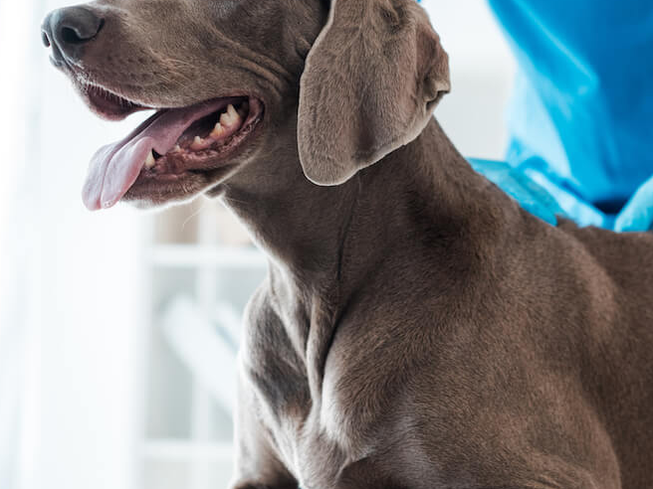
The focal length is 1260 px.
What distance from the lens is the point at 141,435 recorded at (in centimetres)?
363

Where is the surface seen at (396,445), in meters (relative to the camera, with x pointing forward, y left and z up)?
(1.03, -0.06, -0.16)

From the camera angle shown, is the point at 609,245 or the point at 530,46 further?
the point at 530,46

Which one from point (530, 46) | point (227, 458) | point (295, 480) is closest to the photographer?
point (295, 480)

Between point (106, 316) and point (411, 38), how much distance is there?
3303mm

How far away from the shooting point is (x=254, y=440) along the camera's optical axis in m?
1.22

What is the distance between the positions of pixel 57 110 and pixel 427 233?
3.37 meters

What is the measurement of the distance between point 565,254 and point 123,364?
317 centimetres

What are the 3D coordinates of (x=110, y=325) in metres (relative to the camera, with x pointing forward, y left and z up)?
(4.26, 0.71, -0.27)

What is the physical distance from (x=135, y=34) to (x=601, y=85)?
87 cm

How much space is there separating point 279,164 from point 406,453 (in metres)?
0.28

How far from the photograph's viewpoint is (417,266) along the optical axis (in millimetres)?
1111

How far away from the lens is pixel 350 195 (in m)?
1.13

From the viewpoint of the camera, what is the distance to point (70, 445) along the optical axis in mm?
4270

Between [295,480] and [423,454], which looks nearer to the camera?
[423,454]

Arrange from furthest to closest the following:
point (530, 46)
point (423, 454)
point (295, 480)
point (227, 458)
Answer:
point (227, 458)
point (530, 46)
point (295, 480)
point (423, 454)

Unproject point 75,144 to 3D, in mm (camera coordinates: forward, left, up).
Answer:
(4284, 838, 336)

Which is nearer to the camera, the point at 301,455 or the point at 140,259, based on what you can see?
the point at 301,455

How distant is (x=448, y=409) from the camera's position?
1020mm

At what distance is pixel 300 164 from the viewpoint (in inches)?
43.5

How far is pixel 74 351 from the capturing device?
4283 millimetres

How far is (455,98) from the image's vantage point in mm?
3500

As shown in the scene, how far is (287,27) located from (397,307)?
265mm
